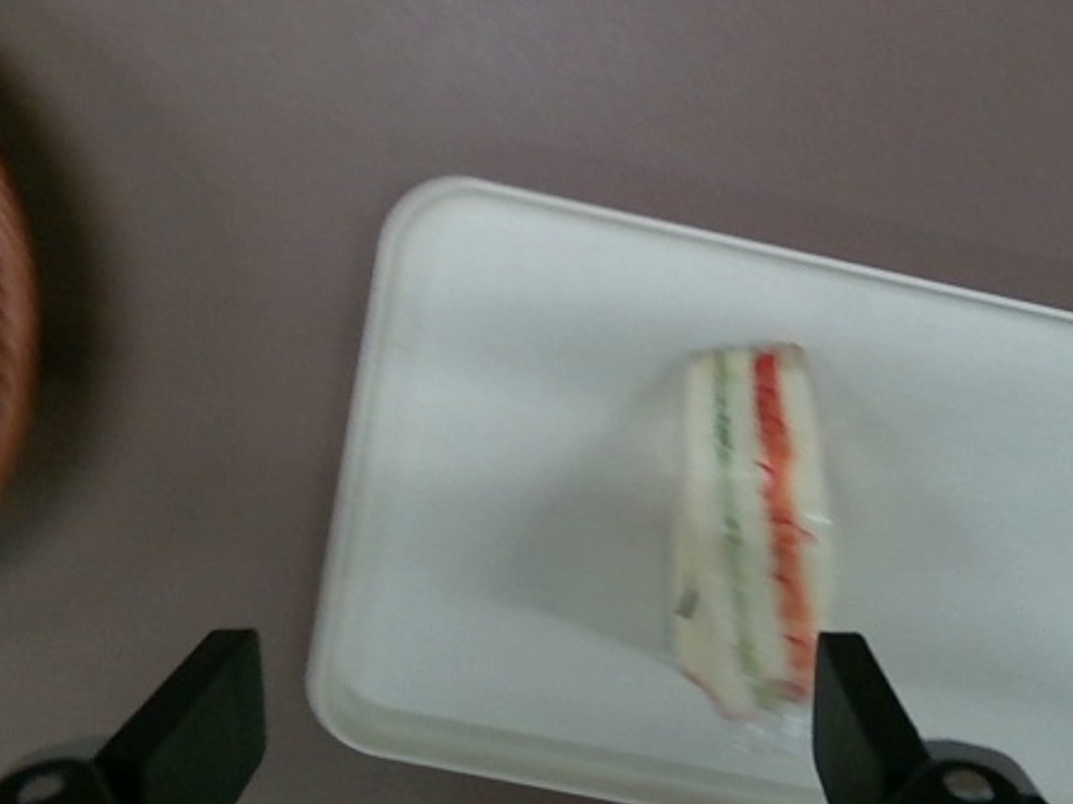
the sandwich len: 14.6 cm
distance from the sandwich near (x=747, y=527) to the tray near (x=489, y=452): 12.2 cm
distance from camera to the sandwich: 35.0 cm
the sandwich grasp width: 6.2 cm
